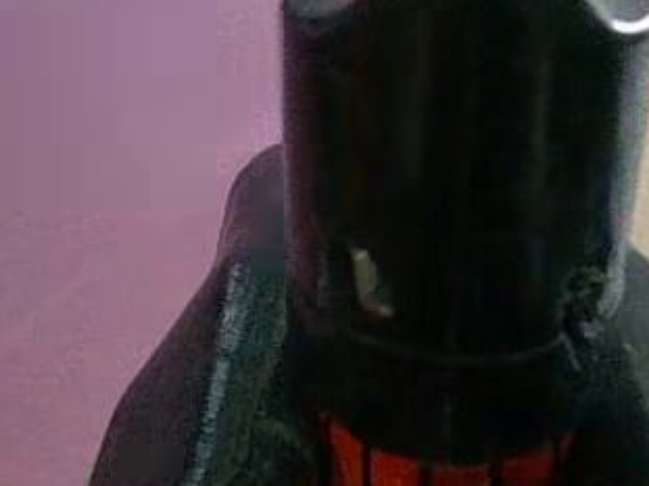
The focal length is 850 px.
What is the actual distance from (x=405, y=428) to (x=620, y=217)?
21 mm

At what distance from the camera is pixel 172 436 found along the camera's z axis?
5.9cm

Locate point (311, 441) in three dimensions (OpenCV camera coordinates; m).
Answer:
(-0.001, 0.014, 0.064)

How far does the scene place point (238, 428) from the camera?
6.0cm

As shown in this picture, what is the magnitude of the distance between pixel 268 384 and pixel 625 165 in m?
0.029

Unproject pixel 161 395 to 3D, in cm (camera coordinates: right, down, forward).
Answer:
(-1.2, 1.1, 6.3)

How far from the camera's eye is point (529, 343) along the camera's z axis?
5.8 cm

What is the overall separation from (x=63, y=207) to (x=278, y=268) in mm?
327

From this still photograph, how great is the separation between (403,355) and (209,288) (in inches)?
0.74

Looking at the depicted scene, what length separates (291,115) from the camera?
0.186 ft

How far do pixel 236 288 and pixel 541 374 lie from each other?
24 millimetres

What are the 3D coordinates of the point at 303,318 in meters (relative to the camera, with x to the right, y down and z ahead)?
(-0.001, 0.006, 0.064)

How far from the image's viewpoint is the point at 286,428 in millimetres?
61

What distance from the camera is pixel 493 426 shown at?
6.1 cm

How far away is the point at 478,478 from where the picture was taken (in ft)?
0.208

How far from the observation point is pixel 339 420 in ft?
0.210

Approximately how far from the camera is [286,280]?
0.221 ft
